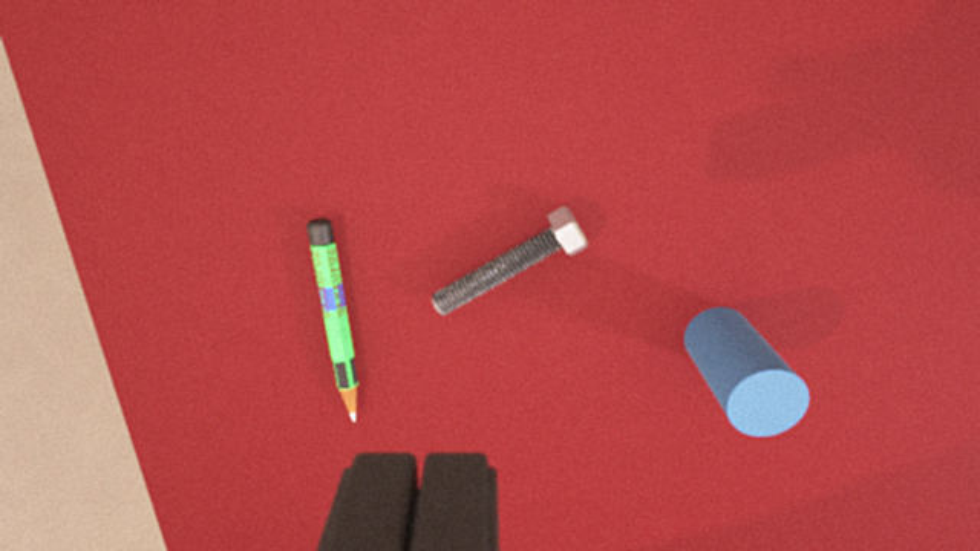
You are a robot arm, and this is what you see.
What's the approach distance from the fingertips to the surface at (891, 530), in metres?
0.121 metres

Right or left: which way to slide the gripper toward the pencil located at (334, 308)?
left

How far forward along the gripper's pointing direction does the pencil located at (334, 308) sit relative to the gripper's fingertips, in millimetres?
123 millimetres

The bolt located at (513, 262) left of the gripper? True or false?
false

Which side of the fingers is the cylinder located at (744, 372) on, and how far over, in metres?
0.093 metres right

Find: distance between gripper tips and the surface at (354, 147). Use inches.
5.5 inches

